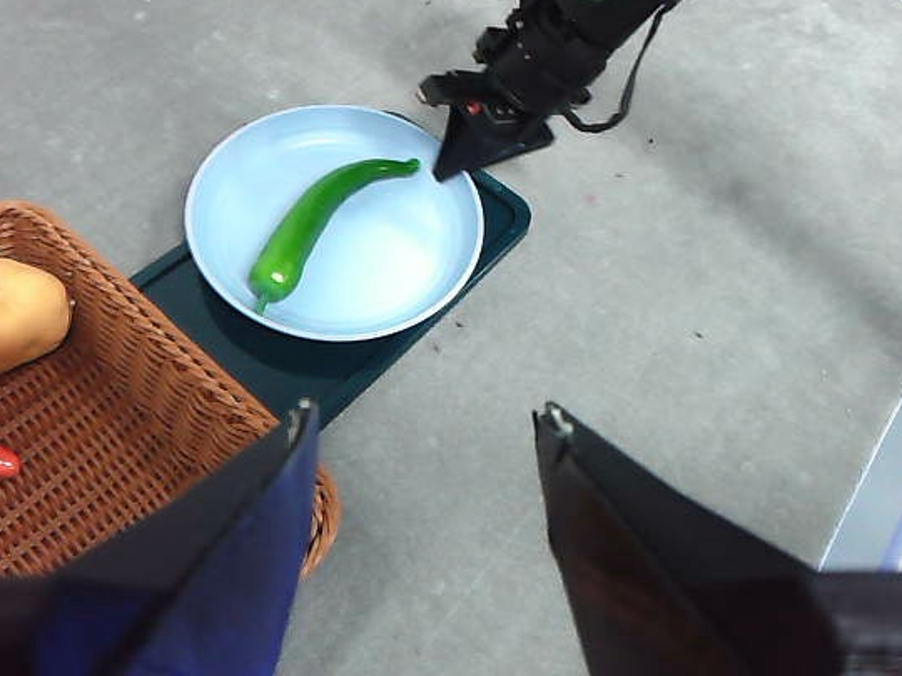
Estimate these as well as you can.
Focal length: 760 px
Seen in the photo, is the plate at (385, 266) positioned left or right of the tray at (244, 353)?
right
Tell me: does a rightward step of the gripper take it toward the pepper at (319, 219)? Return a boolean.
False
To get the tray at (244, 353) onto the pepper at (319, 219), is the required image direction down or up?
up
